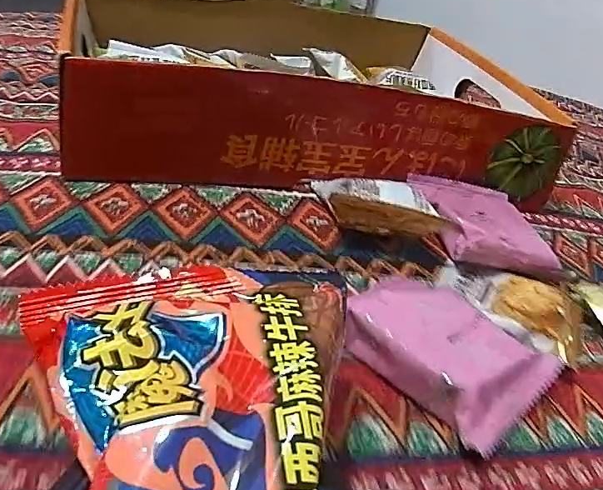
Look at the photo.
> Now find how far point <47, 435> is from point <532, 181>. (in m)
0.345
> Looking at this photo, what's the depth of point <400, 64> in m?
0.572
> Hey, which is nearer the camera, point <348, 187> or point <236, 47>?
point <348, 187>
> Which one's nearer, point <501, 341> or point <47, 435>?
point <47, 435>
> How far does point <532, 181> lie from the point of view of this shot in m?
0.405
